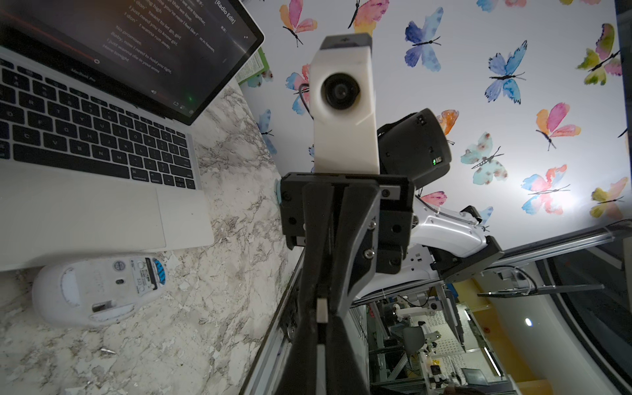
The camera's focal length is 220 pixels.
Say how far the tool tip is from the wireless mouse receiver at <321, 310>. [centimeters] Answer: 1.1
